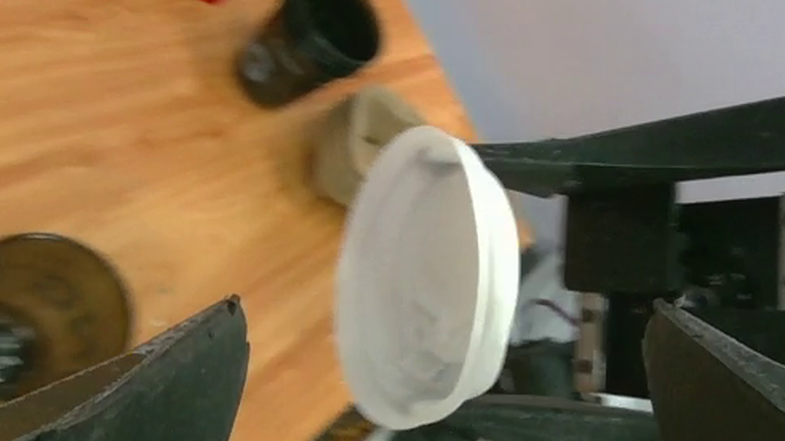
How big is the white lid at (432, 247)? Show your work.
Real size ≈ 8.2 cm
Opposite edges: (403, 429), (451, 135)
Size in the image = sqrt((451 - 403)^2 + (429 - 135)^2) = 298 px
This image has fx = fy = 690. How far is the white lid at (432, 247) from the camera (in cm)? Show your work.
Distance from the camera = focal length * real size / size in the image = 690 * 8.2 / 298 = 19.0 cm
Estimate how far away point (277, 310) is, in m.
0.555
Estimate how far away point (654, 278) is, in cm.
24.6
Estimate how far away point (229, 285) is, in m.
0.530
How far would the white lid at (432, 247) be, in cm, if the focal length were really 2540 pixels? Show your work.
Distance from the camera = focal length * real size / size in the image = 2540 * 8.2 / 298 = 69.9 cm
